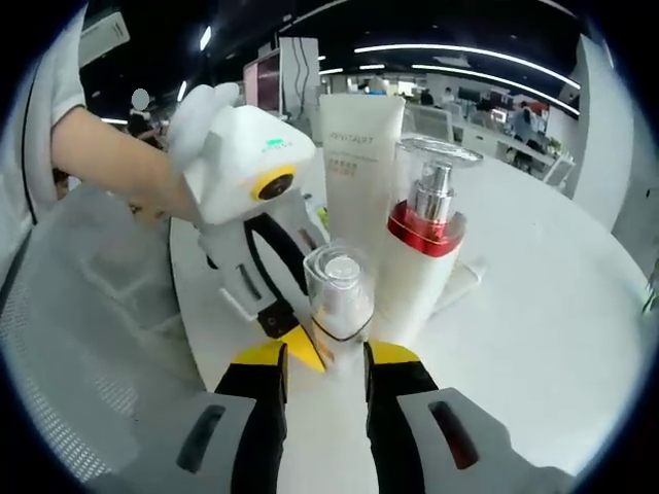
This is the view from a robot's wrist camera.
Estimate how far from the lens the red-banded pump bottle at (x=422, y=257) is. 3.9 in
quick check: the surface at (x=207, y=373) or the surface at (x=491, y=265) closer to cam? The surface at (x=207, y=373)
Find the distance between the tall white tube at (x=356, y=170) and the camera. 4.9 in
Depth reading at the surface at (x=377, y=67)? 146.0 in
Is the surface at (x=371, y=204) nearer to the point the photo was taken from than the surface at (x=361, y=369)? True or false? True
